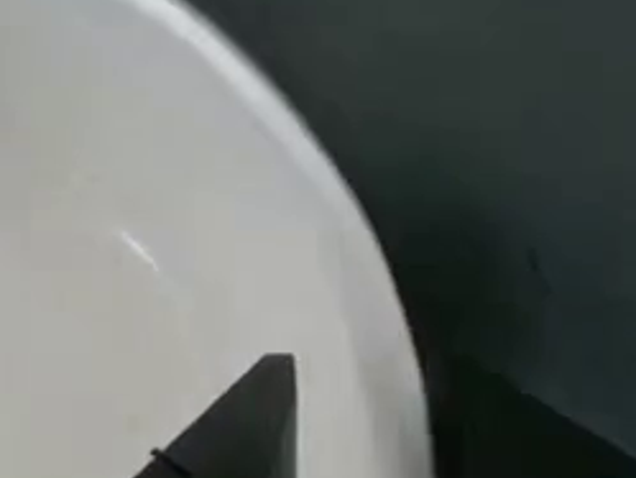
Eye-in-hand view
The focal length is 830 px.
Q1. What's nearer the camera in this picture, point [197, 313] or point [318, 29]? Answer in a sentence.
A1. The closer one is point [197, 313].

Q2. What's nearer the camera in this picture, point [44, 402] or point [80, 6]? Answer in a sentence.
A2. The closer one is point [80, 6].

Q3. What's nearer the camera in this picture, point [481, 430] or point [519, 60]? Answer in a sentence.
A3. The closer one is point [481, 430].

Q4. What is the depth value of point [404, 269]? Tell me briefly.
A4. Roughly 206 mm from the viewpoint.

